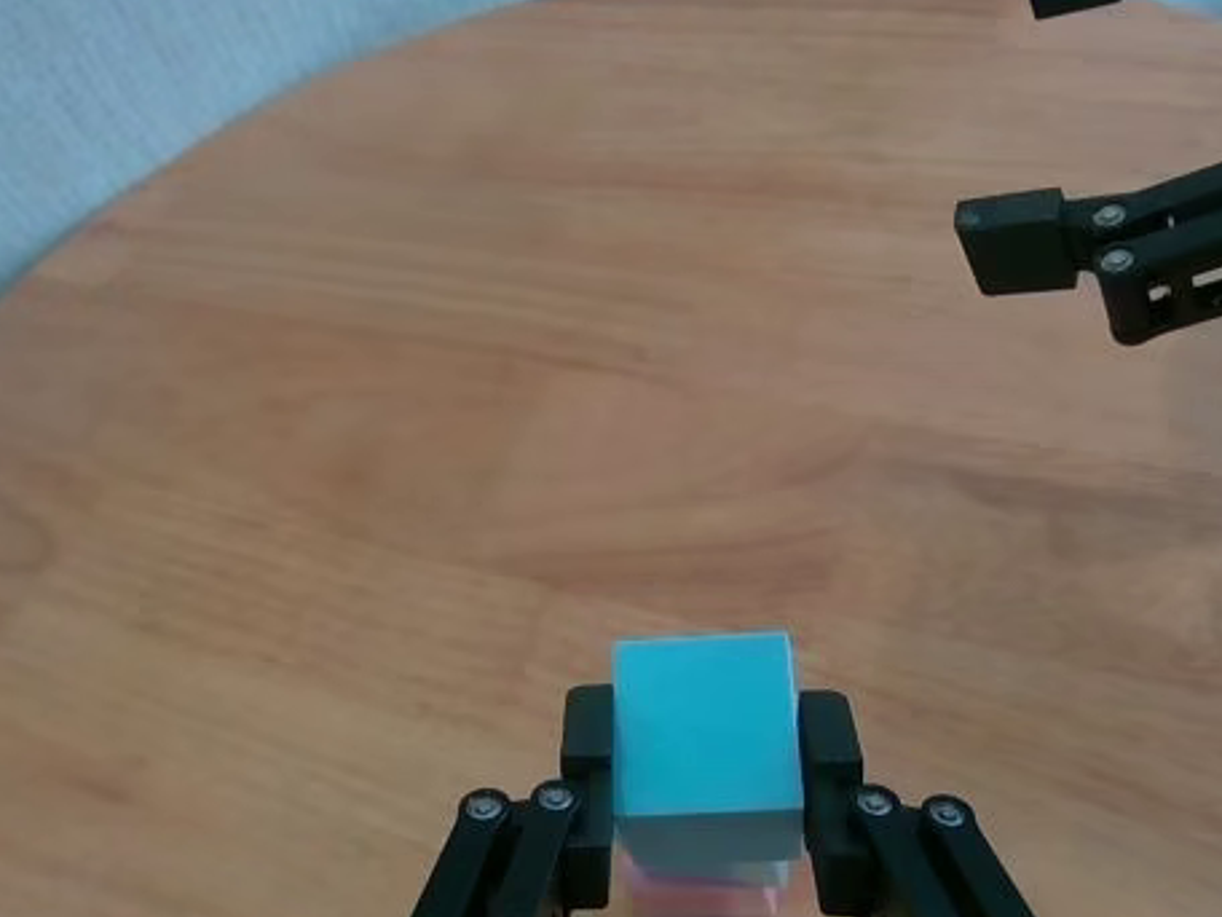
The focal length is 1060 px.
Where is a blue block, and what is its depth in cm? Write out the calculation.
Position in the image: (703, 703)
Edge pixels: (615, 762), (797, 753)
Span in pixels = √((797 - 615)² + (762 - 753)²) = 182 px
Physical span ≈ 2.8 cm
Distance from the camera = focal length · physical span / span in pixels = 1060 · 2.8 / 182 = 16.3 cm
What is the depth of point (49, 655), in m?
0.314
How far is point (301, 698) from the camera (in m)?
0.290
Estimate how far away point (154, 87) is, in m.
0.430
